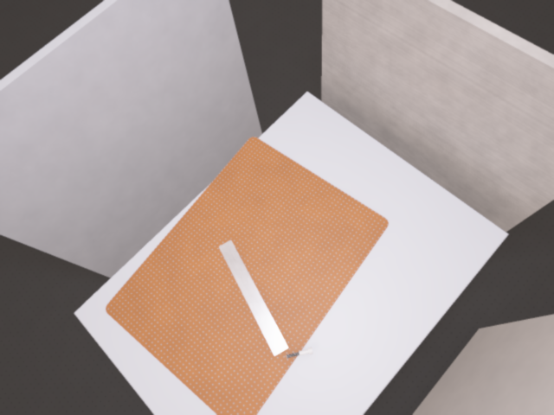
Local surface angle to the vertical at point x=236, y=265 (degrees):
90
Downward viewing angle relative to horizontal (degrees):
68
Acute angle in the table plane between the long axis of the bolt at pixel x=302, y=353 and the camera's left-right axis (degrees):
13
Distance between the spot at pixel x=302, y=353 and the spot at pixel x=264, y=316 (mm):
102
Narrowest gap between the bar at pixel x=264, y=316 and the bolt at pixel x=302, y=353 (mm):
9
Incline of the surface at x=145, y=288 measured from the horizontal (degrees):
0
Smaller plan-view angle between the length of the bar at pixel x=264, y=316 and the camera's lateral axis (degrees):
61
